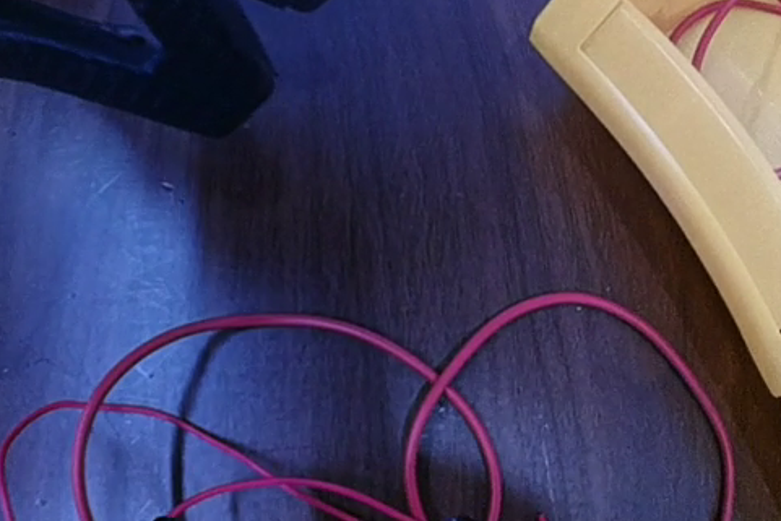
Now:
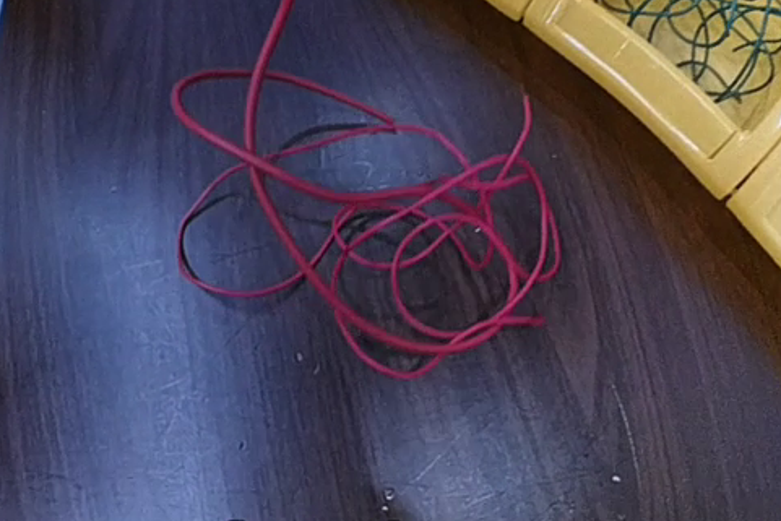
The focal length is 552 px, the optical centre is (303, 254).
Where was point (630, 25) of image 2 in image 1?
out of view
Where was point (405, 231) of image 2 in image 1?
out of view
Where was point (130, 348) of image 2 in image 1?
out of view
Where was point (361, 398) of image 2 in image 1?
out of view
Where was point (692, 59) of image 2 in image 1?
out of view
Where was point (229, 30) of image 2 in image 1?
[261, 236]
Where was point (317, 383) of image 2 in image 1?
out of view
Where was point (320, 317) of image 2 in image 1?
out of view
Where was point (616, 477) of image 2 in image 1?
out of view
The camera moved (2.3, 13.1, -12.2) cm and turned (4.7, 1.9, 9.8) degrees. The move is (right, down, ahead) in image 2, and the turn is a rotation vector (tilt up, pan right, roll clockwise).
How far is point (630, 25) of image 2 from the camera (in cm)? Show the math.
Match in image 1: out of view, so can't triangulate
Depth ≈ 23.9 cm
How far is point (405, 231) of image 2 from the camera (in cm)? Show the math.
Match in image 1: out of view, so can't triangulate
Depth ≈ 22.5 cm
